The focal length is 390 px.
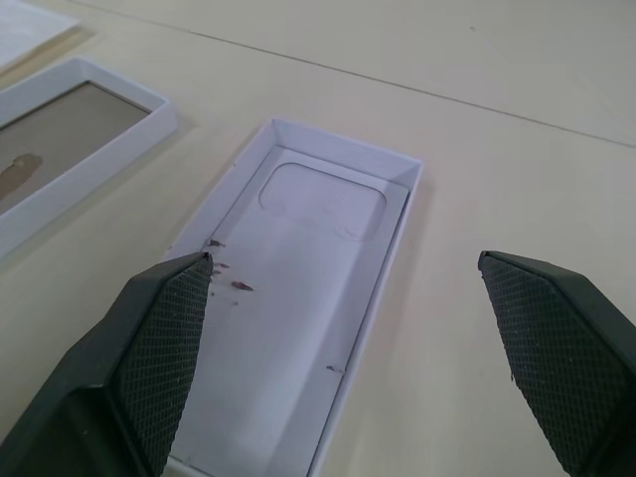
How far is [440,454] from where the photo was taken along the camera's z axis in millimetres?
152

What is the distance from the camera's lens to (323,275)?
0.666 feet

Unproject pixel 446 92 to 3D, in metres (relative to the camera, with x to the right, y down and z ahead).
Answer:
(0.105, -0.114, 0.306)

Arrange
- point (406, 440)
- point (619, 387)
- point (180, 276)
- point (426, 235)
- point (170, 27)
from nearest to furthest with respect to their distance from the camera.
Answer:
point (619, 387)
point (180, 276)
point (406, 440)
point (426, 235)
point (170, 27)

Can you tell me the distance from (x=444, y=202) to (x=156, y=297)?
0.652 ft

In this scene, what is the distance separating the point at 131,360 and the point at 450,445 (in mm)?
140

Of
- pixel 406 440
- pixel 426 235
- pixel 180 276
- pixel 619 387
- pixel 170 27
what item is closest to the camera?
pixel 619 387

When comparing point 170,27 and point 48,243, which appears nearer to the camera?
point 48,243

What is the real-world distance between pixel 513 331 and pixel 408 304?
0.11 m

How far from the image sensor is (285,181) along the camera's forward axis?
24.2 cm

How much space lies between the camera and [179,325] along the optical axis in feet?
0.25

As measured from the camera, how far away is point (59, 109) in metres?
0.26

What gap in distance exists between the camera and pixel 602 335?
62 millimetres

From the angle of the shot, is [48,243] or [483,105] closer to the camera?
[48,243]

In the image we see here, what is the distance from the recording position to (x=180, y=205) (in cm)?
22.1

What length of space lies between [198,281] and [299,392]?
96 millimetres

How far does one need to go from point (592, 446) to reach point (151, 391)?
7.2cm

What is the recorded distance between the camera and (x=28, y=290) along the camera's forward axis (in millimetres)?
184

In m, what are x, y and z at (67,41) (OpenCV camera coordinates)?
(-0.199, -0.160, 0.314)

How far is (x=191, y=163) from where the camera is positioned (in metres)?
0.24

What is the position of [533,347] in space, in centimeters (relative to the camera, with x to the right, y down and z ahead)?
(4.4, 2.2, 7.8)

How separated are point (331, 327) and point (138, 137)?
161mm

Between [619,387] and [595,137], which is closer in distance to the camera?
[619,387]
